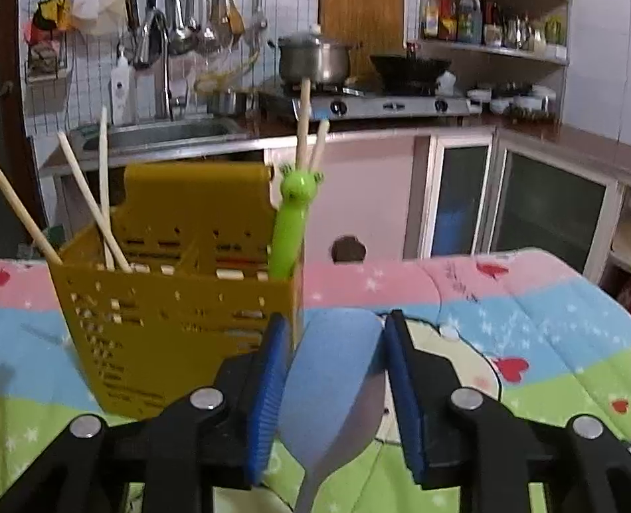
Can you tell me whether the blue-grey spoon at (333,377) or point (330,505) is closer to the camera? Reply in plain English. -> For the blue-grey spoon at (333,377) versus point (330,505), closer to the camera is the blue-grey spoon at (333,377).
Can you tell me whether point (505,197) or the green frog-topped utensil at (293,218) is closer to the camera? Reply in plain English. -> For point (505,197) versus the green frog-topped utensil at (293,218), closer to the camera is the green frog-topped utensil at (293,218).
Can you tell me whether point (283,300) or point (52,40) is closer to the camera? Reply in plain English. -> For point (283,300) versus point (52,40), closer to the camera is point (283,300).
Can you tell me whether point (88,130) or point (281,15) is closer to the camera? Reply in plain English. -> For point (88,130) versus point (281,15), closer to the camera is point (88,130).
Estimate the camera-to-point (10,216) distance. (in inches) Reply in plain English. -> Looking through the camera, point (10,216) is about 52.7 in away.
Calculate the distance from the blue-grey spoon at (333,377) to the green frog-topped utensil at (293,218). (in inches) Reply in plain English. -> The distance separating the blue-grey spoon at (333,377) and the green frog-topped utensil at (293,218) is roughly 4.4 in.
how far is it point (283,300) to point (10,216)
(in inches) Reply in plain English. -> The vector from point (283,300) to point (10,216) has a length of 66.3 in.
